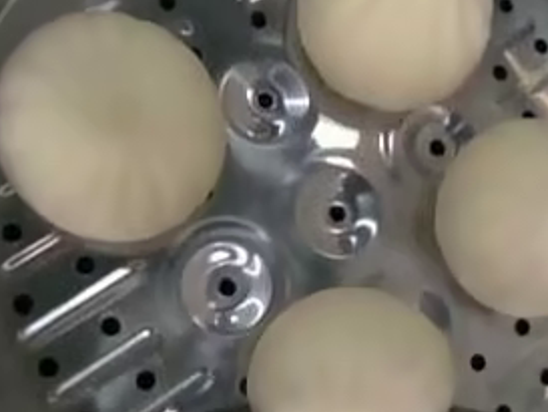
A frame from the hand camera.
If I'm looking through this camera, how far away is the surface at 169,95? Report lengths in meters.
0.210
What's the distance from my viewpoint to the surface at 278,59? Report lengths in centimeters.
25.9
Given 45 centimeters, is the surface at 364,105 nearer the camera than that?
yes
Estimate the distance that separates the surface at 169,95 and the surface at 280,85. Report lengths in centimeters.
5.8
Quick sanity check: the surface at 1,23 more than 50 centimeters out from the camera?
no
